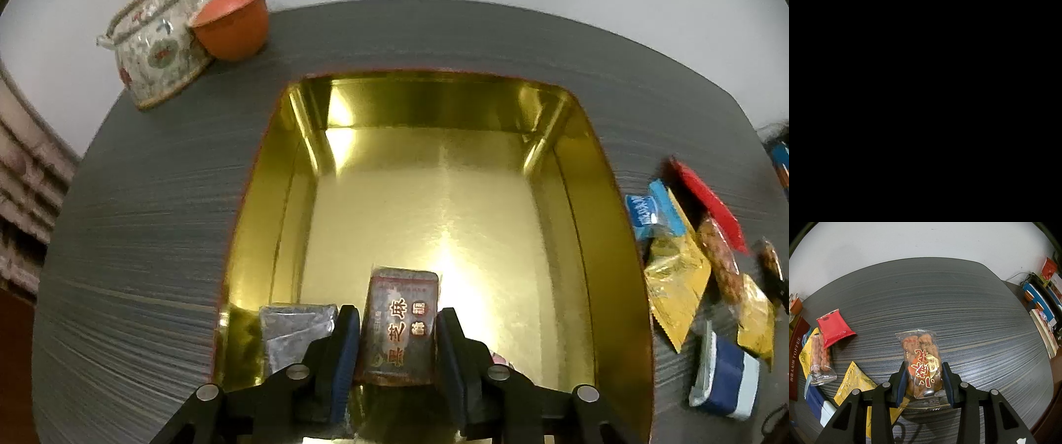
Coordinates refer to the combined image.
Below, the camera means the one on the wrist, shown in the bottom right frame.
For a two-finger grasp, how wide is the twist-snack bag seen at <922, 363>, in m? roughly 0.038m
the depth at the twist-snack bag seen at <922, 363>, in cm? roughly 10.4cm
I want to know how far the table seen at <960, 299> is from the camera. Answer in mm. roughly 200mm
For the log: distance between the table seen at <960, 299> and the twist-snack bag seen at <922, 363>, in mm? roughly 162mm
